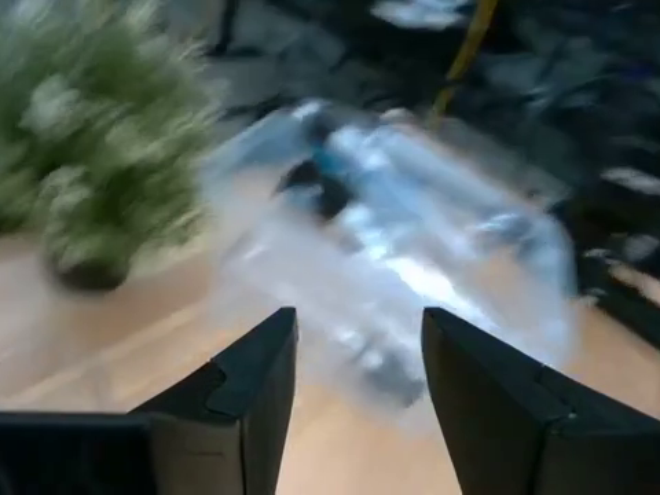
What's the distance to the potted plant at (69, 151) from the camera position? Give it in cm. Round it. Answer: 25
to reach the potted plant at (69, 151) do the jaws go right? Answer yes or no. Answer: No
